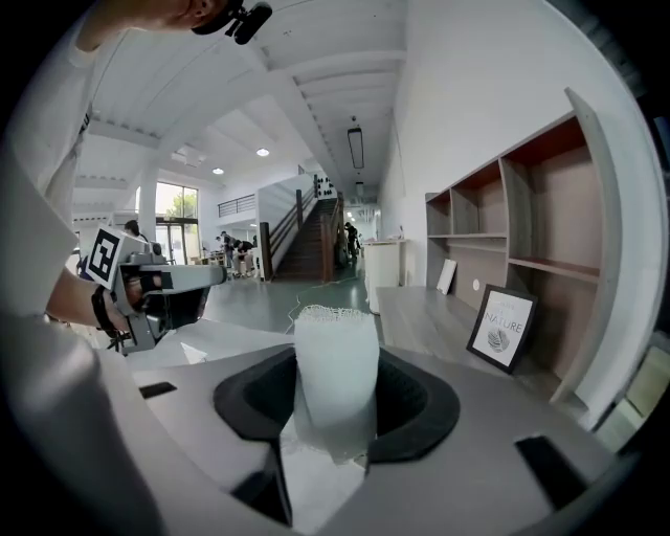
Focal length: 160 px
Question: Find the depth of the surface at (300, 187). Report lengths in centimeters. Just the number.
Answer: 509.7

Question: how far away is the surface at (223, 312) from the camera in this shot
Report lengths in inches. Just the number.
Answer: 69.1

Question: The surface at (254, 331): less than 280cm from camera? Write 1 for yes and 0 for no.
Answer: 1

